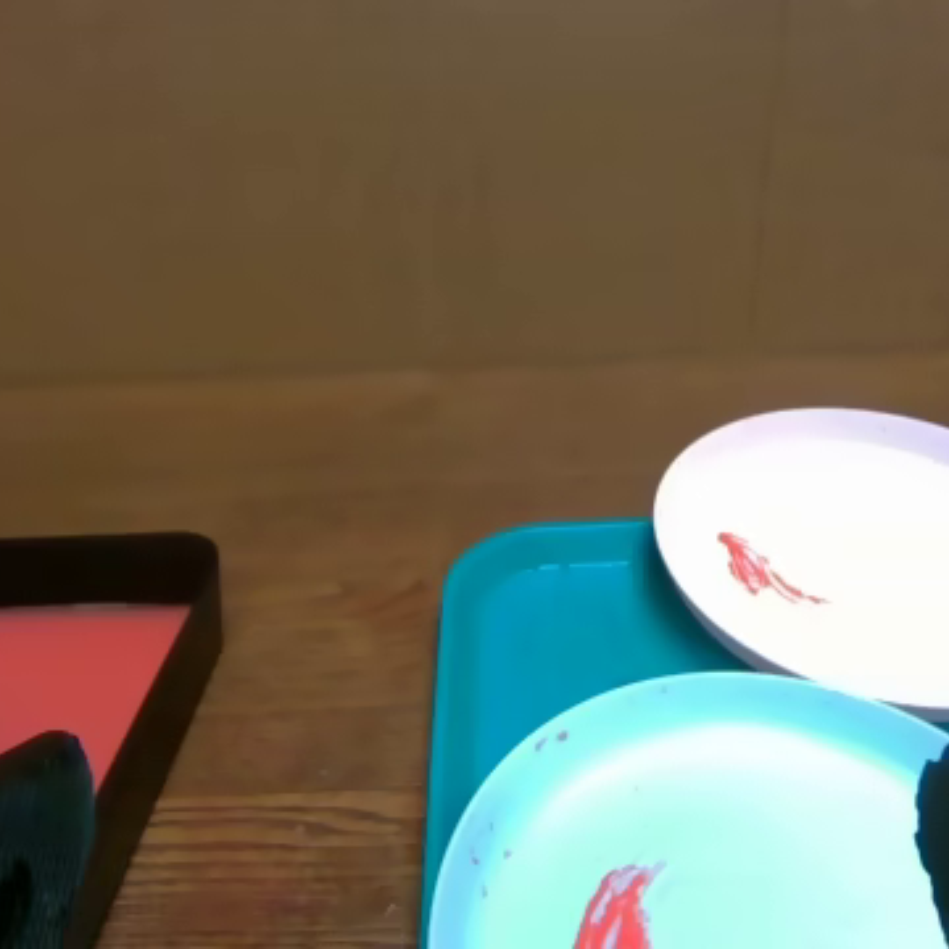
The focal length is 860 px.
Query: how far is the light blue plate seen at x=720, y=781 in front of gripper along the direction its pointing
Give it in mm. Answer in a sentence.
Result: In the gripper's forward direction, the gap from the tips to the light blue plate seen at x=720, y=781 measures 142 millimeters.
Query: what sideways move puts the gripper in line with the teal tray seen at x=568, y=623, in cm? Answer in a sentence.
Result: The left/right gap between the gripper fingers and the teal tray seen at x=568, y=623 measures 2.6 centimeters right.
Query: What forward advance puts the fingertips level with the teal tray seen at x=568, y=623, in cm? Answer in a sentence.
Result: Moving straight along its axis, the tool tip reaches the level of the teal tray seen at x=568, y=623 after 23.0 centimeters.
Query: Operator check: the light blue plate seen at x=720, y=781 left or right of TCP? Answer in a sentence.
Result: Horizontally, the light blue plate seen at x=720, y=781 is offset from the gripper to the right.
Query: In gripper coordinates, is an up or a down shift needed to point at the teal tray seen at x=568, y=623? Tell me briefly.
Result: Go down.
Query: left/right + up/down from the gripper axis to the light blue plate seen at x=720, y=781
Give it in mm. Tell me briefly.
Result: Move 72 millimeters right and 146 millimeters down.
